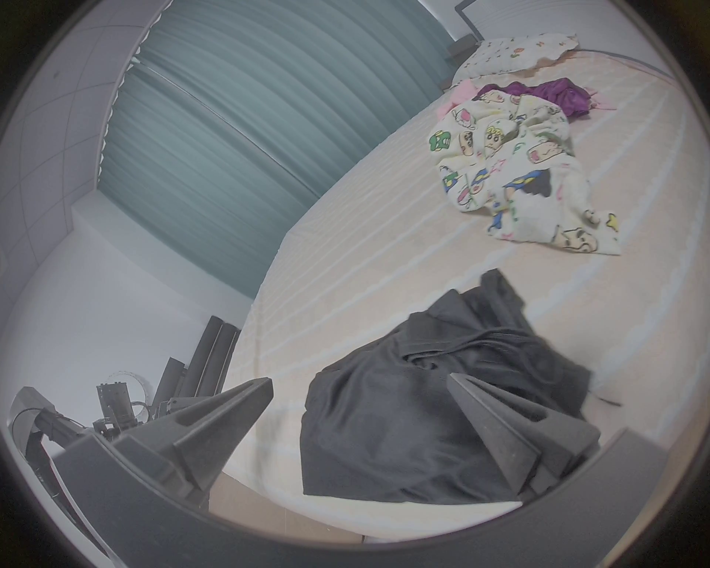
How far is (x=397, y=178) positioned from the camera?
50.0 cm

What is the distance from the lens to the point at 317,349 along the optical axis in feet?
1.090

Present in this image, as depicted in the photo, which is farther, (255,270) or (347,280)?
(255,270)

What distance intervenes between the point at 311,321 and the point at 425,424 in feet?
1.023

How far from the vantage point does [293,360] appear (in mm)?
368

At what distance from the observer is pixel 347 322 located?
31.6cm

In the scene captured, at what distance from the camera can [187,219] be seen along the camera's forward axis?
1.539m

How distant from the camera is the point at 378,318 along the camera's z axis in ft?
0.890

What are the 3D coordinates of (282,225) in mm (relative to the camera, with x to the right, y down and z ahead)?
(-688, -567, 1723)

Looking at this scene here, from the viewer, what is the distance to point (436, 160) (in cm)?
30.6

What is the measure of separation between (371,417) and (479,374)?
0.113m

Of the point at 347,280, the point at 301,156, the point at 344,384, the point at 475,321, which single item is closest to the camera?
the point at 475,321

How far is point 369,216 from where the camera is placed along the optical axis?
48.4cm

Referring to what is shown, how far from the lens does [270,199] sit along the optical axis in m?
1.538

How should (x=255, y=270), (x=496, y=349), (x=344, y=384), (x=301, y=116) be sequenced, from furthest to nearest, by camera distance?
(x=255, y=270)
(x=301, y=116)
(x=344, y=384)
(x=496, y=349)

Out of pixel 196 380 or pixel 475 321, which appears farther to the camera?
pixel 196 380

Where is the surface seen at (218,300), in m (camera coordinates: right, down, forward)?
(-1.638, 0.189, 2.009)

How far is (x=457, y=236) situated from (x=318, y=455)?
33.6cm

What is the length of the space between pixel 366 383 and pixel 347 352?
80mm

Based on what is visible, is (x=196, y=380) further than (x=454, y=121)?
Yes

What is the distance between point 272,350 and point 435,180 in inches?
22.18

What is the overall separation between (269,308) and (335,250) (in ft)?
1.173

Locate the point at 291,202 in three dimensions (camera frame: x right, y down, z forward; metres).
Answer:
(-0.562, -0.726, 1.576)
